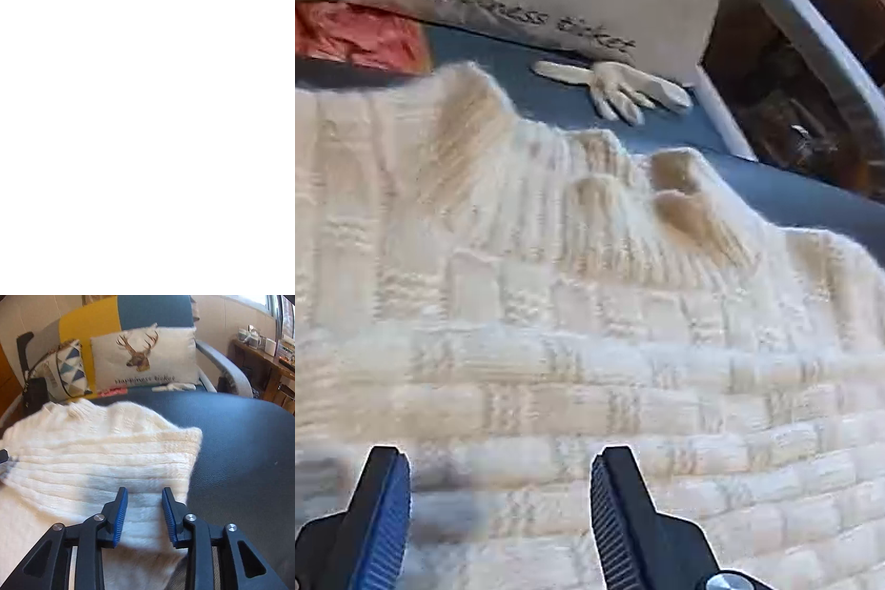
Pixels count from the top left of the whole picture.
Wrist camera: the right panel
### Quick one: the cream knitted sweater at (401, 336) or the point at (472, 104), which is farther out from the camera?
the point at (472, 104)

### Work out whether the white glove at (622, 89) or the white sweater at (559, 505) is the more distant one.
the white glove

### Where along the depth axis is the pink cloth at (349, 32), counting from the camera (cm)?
approx. 52.4 centimeters

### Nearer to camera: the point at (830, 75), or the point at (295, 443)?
the point at (295, 443)

